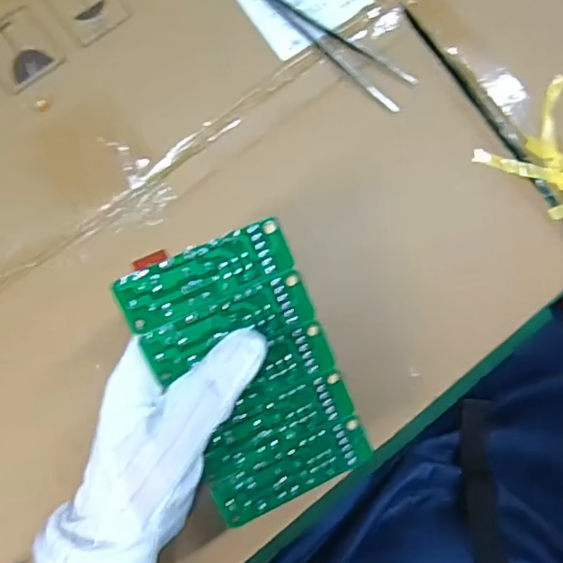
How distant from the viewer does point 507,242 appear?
0.334 meters

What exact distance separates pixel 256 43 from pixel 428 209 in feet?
0.472

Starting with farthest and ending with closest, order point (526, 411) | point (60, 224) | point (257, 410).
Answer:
point (526, 411) → point (60, 224) → point (257, 410)

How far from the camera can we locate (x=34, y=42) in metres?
0.328

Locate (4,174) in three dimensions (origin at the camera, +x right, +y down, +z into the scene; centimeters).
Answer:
(-15.2, -5.9, 32.1)

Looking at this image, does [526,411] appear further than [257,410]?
Yes

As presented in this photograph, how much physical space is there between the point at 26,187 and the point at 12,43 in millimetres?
84

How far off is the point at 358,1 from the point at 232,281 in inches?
8.06

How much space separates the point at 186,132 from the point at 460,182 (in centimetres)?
16.8

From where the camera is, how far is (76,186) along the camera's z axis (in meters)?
0.324

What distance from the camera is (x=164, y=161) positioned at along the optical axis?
0.328 metres

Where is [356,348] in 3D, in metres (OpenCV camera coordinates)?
(0.046, 0.041, 0.330)

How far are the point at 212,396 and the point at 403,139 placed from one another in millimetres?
198

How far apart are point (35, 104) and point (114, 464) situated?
0.209 meters

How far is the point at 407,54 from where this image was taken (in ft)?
1.108

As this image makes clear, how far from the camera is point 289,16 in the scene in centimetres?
33.6

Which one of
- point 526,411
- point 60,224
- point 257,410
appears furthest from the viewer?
point 526,411

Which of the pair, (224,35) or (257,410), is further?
(224,35)

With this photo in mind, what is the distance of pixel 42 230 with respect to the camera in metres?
0.323

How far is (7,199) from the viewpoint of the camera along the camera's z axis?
321 mm

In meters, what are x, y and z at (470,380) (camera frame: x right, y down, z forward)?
(0.115, 0.060, 0.326)

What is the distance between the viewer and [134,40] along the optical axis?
0.335 meters

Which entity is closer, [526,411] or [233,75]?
[233,75]
